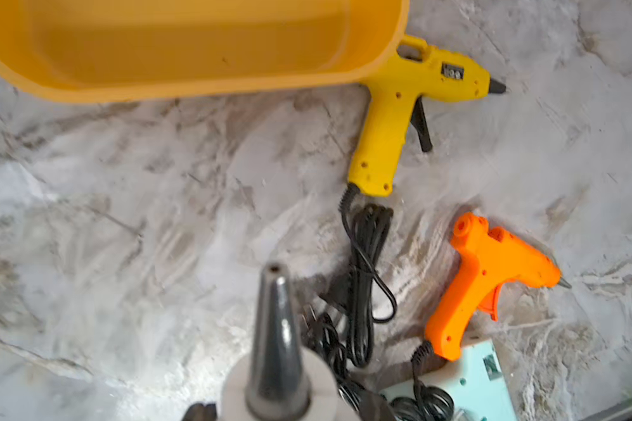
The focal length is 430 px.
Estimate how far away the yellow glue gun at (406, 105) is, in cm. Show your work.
Real size ≈ 11.1 cm
Opposite edges: (354, 153), (464, 55)
Size in the image = sqrt((464 - 354)^2 + (153 - 55)^2) = 147 px
Depth = focal length * real size / size in the image = 430 * 11.1 / 147 = 32.5 cm
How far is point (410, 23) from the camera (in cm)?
33.9
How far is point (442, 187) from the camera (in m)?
0.35
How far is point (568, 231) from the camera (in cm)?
39.1
